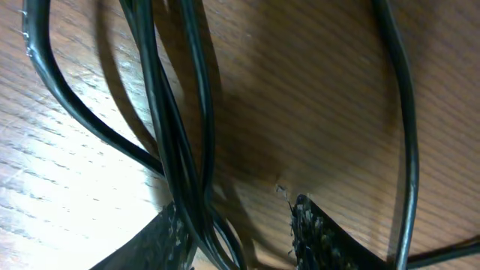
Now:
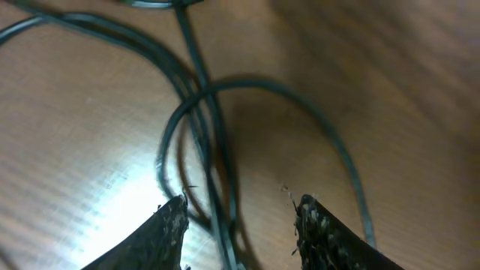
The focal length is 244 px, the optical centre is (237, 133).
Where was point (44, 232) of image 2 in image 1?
out of view
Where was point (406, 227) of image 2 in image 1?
[456, 168]
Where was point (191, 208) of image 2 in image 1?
[136, 136]
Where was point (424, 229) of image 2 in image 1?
[478, 171]
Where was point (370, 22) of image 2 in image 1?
out of view
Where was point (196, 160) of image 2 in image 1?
[138, 50]
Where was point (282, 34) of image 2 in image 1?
out of view
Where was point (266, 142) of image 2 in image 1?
[268, 23]
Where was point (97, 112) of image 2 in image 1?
out of view
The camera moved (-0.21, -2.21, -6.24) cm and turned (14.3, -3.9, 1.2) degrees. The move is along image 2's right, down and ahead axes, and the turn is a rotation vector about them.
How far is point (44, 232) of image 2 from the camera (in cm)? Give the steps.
Match in image 1: out of view, so can't triangulate
Depth by eye ≈ 14.4 cm
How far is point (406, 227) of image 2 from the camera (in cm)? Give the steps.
Match in image 1: (456, 168)
Lens distortion: small
With the camera's turn undone = (456, 168) rotated by (-14.3, 3.9, -1.2) degrees = (507, 233)
Disparity in x = 507 − 406 = 101 px
Pixels from centre = 507 − 237 = 270 px
Depth = (focal length × move right − pixels from centre × move ahead) ÷ disparity = (244 × (-0.21) − 270 × (-6.24)) ÷ 101 = (-51.24 − (-1684.8)) ÷ 101 = 1633.56 ÷ 101 = 16.2 cm
